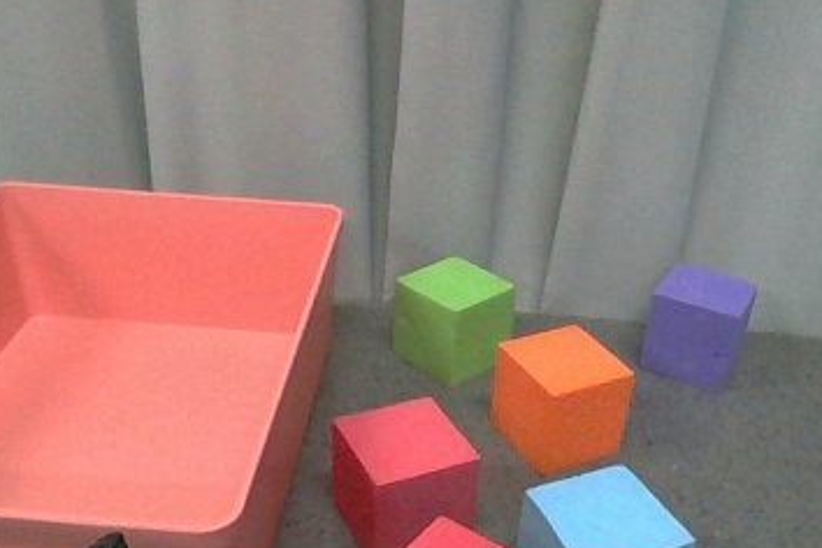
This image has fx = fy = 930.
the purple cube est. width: 6 cm.
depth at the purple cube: 63 cm.
